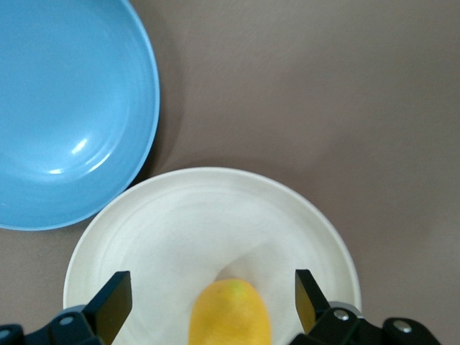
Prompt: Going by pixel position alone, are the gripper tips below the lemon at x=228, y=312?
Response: No.

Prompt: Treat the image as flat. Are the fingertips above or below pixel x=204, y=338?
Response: In the image, the fingertips are above pixel x=204, y=338.

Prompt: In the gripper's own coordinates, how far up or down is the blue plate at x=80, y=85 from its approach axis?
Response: You'd move 4.8 inches up.

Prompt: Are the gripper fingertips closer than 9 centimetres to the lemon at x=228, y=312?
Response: yes

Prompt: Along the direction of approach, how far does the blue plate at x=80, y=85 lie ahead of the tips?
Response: 2.5 inches ahead.

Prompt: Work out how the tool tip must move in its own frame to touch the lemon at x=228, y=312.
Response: Move the gripper 0.4 inches right, 1.8 inches down and 1.3 inches forward.

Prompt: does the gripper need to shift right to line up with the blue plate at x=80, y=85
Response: no

